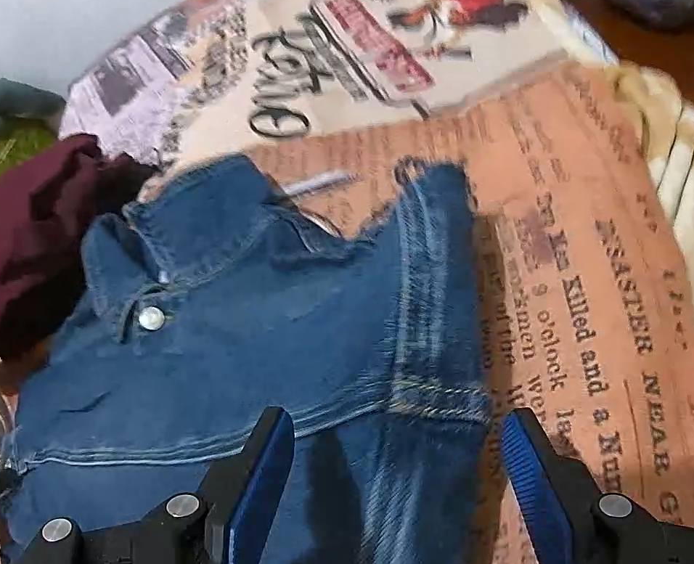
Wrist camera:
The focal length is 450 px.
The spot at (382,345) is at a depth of 13.3 centimeters.
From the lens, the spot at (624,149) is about 19.8 centimeters away.
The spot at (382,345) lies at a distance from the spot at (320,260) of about 12.3 centimeters.
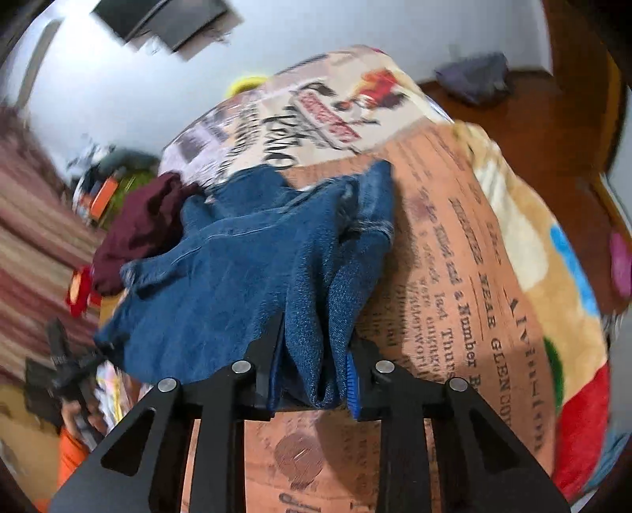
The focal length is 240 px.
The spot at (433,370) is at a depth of 11.4 centimeters.
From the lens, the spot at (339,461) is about 9.9 centimeters away.
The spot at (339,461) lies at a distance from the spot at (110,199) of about 176.8 centimeters.
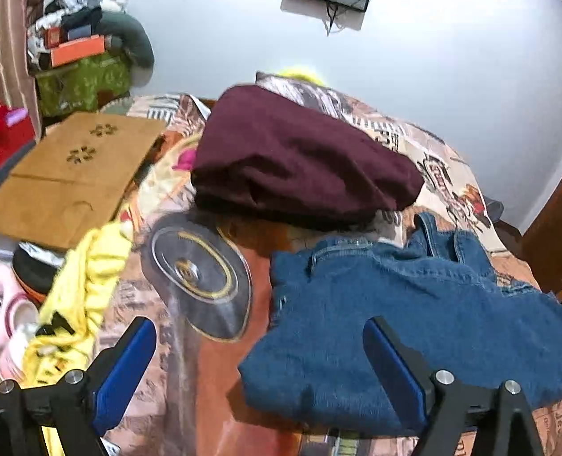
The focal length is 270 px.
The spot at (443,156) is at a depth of 70.6 centimeters.
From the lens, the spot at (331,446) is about 15.9 centimeters away.
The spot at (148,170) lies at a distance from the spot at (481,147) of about 182.5 centimeters.
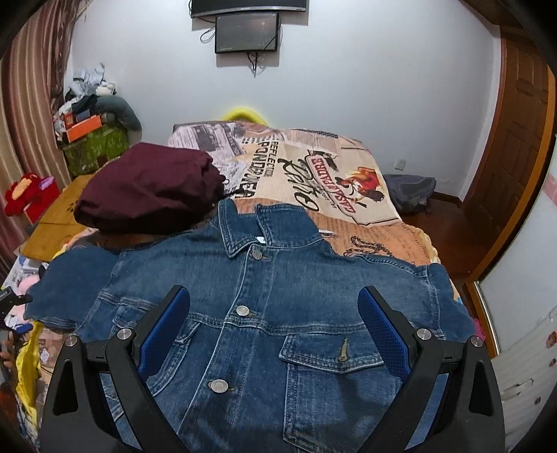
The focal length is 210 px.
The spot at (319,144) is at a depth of 68.0 centimeters.
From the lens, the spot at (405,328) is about 6.9 centimeters away.
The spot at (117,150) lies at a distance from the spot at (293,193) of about 156.2 centimeters.
